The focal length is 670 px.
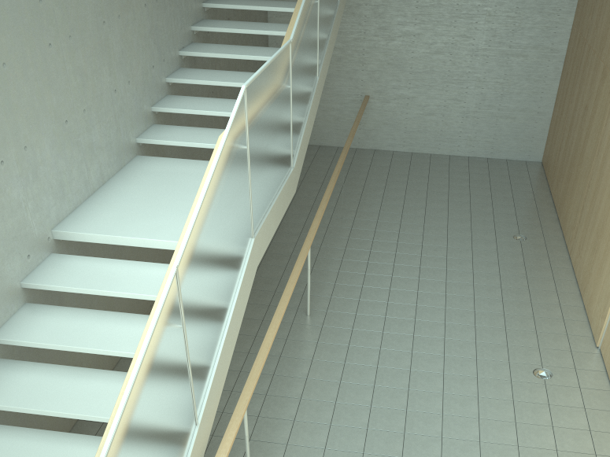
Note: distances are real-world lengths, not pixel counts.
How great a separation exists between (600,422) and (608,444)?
0.29 m

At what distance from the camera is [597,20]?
31.3ft

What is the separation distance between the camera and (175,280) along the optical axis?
3.47 m

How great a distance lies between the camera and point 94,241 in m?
5.30

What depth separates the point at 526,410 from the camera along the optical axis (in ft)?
19.0

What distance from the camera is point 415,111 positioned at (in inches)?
480

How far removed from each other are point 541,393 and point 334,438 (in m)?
2.07

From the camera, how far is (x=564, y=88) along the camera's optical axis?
1107 cm

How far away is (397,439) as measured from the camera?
5.42 metres

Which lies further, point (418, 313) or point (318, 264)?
point (318, 264)

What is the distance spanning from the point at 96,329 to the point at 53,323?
316 mm

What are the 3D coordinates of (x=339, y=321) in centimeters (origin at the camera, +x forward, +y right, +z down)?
(721, 37, 97)

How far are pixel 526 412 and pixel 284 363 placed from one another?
91.9 inches

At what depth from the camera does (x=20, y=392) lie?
13.8 ft

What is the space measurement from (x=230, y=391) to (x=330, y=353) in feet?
3.76

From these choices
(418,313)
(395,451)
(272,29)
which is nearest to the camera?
(395,451)

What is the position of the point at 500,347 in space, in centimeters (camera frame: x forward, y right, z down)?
(676, 201, 117)

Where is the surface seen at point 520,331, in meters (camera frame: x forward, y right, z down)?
(7.05, 2.29, 1.05)

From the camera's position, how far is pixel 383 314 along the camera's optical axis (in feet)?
24.1

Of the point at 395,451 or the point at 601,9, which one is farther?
the point at 601,9

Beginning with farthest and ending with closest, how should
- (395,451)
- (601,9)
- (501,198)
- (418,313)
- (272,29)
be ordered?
1. (501,198)
2. (601,9)
3. (272,29)
4. (418,313)
5. (395,451)

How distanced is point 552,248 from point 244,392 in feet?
18.8

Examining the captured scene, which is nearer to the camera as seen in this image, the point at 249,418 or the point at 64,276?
the point at 64,276
